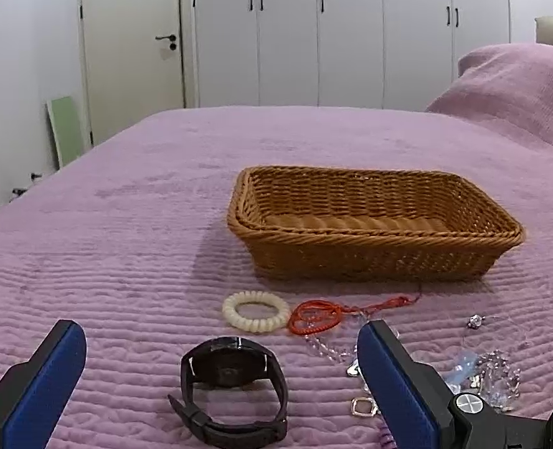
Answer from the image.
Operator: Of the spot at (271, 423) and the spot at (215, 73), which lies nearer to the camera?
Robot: spot at (271, 423)
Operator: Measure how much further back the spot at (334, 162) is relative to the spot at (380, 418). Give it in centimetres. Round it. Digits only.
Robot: 54
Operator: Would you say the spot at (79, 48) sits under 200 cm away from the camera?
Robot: No.
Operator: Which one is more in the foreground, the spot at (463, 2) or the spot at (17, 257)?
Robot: spot at (17, 257)
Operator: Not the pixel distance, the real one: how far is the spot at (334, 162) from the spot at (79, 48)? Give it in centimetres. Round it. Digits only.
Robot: 268
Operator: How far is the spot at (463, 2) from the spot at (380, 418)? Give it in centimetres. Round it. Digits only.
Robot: 261
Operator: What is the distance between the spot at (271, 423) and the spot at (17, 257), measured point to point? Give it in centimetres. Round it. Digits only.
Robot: 36
